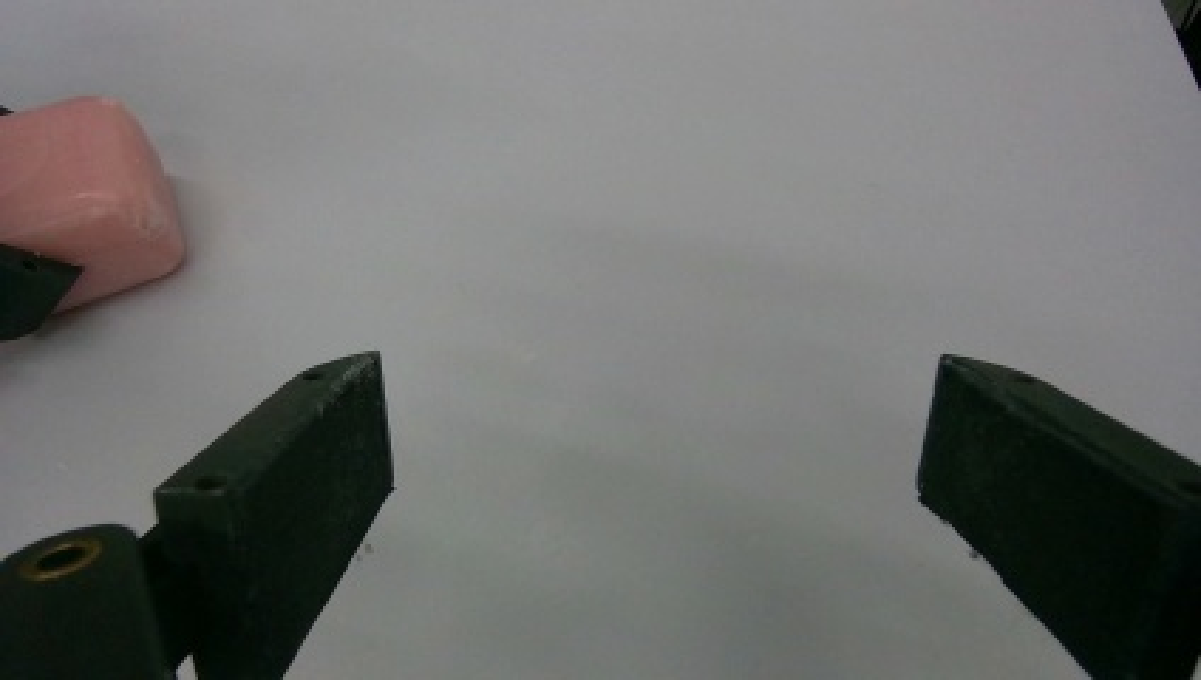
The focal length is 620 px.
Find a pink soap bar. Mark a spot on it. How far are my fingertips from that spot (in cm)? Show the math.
Where the fingertips would meet: pixel (648, 375), depth ~ 11.2 cm
Pink soap bar: pixel (89, 213), depth ~ 14.6 cm
Ahead = object depth - fingertip depth = 14.6 - 11.2 = 3.4 cm
Right of the fingertips ~ -13.1 cm
Down from the fingertips ~ -3.7 cm
Distance = sqrt(ahead**2 + right**2 + down**2) = sqrt(3.4**2 + (-13.1)**2 + (-3.7)**2) = 14.0 cm
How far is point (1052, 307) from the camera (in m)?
0.163
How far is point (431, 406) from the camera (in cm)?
14.4
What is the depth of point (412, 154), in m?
0.194
